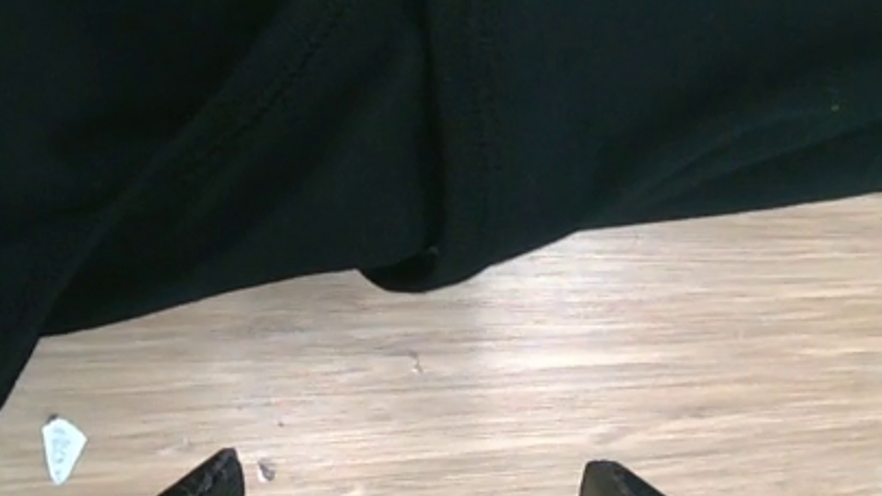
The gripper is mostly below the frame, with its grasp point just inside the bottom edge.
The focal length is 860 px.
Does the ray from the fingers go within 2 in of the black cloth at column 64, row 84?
No
